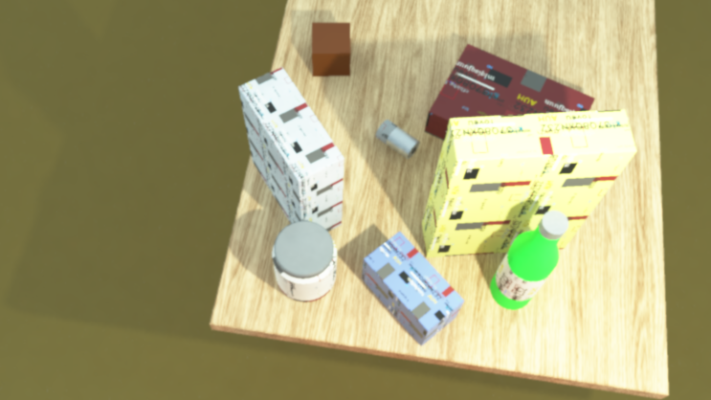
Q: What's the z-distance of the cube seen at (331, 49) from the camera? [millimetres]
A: 1160 millimeters.
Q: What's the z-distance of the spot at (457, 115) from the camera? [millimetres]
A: 1115 millimeters.
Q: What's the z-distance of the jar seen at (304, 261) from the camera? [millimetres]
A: 959 millimeters.
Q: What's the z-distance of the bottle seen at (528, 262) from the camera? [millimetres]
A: 912 millimeters.
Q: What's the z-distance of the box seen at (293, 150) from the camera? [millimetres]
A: 918 millimeters.
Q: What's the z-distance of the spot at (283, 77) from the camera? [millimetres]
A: 965 millimeters.
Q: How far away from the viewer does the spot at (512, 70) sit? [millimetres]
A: 1154 millimeters.
